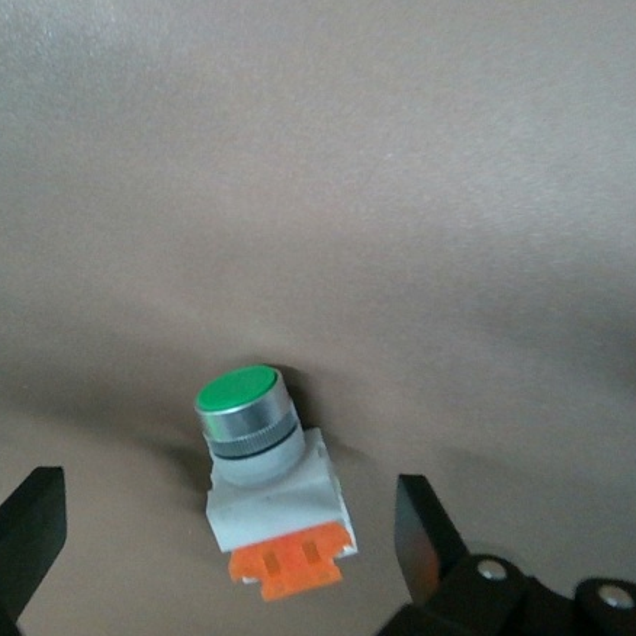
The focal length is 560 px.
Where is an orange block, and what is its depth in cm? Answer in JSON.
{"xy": [289, 564], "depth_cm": 15.4}
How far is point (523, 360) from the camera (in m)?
0.17
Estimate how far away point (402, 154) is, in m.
0.16
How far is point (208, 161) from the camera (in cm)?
15.7
